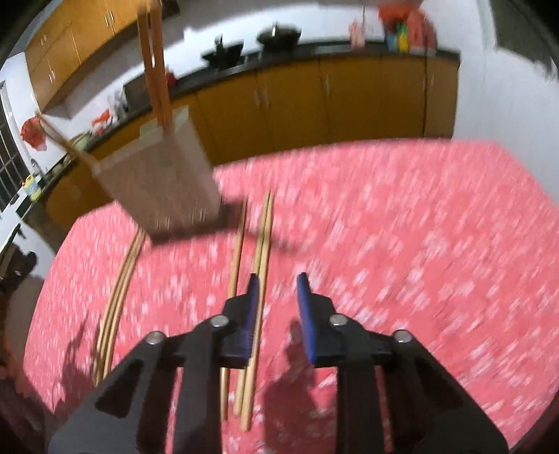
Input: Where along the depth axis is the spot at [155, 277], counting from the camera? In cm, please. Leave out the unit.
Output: 23.7
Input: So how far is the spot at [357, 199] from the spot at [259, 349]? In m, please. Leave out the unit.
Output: 0.204
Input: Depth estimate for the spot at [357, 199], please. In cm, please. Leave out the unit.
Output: 25.7
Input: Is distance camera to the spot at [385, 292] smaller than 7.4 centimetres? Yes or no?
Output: no
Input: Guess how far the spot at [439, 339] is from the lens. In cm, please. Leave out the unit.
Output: 12.4
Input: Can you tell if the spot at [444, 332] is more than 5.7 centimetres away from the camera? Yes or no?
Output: yes
